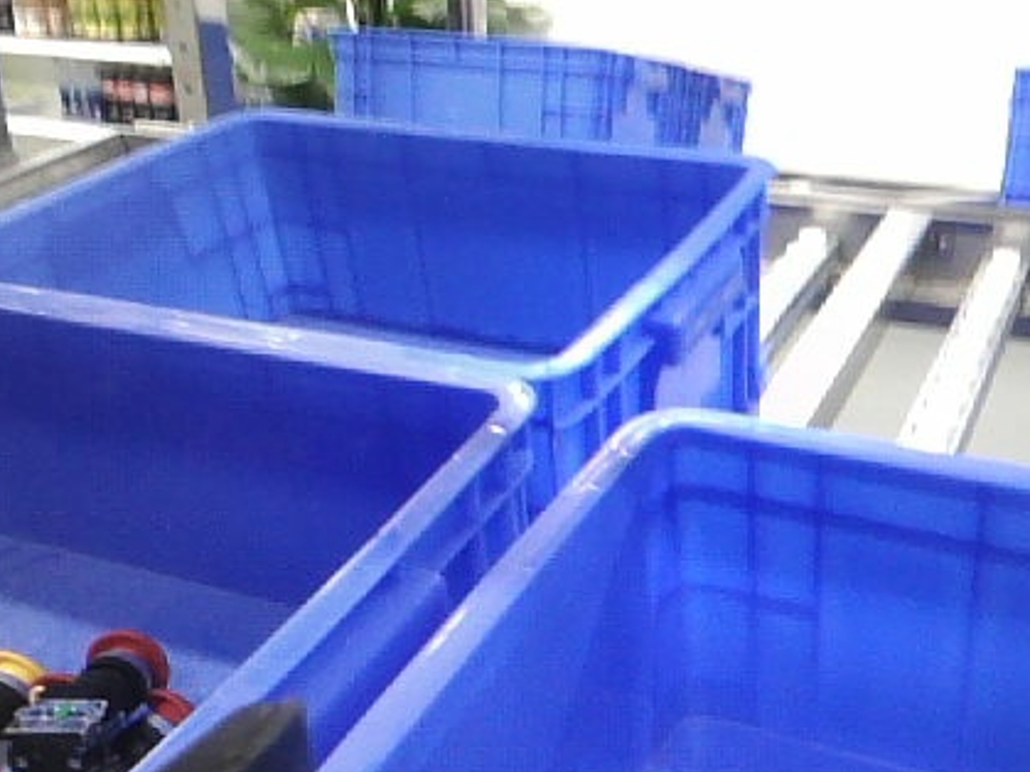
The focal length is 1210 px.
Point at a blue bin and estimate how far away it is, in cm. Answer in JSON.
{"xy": [529, 89], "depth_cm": 165.0}
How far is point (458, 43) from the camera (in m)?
1.660
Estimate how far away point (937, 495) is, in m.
0.465
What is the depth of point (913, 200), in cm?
115.5
